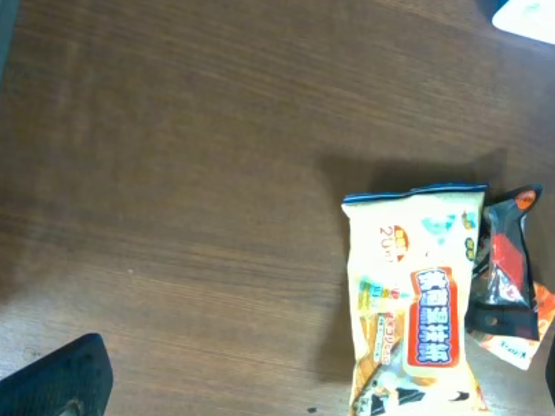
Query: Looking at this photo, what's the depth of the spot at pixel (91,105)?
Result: 38.8cm
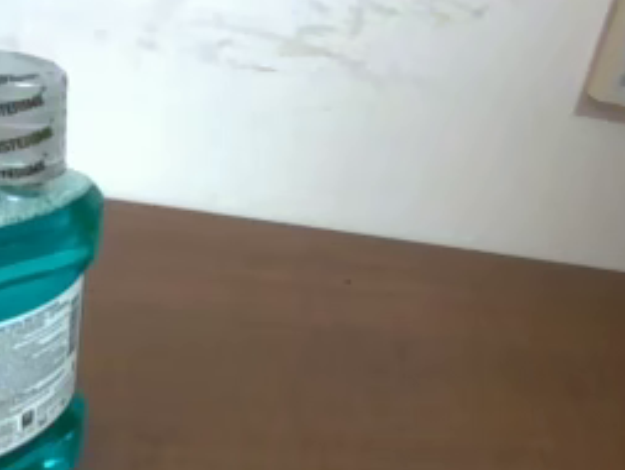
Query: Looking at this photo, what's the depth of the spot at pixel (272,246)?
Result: 60.0cm
